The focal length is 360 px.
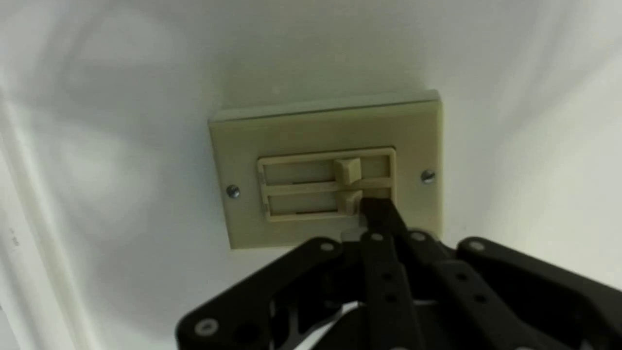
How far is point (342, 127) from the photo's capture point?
0.168 m

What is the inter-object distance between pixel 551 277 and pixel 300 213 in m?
0.108

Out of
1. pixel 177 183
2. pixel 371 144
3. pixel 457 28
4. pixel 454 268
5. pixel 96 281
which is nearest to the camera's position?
pixel 454 268

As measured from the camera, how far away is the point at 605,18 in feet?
0.603

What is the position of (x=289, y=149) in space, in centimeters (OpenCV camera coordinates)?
(-1.1, -1.3, 17.2)

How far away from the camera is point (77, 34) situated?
0.203 meters

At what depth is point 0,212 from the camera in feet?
0.744

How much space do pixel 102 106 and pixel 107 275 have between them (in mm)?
120

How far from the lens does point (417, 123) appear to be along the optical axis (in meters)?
0.165

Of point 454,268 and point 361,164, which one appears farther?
point 361,164

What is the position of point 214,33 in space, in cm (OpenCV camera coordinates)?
(-5.5, -8.0, 19.8)

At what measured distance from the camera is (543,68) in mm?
193

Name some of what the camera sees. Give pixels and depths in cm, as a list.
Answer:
- light switch [326, 174]: 17.3 cm
- beige plate [291, 133]: 17.1 cm
- wall [496, 126]: 20.5 cm

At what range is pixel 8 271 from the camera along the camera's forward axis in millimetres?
242

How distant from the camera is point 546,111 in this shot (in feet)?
0.657

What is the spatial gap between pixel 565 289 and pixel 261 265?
18.1 centimetres

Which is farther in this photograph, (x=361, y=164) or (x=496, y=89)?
(x=496, y=89)

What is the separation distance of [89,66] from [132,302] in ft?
0.538
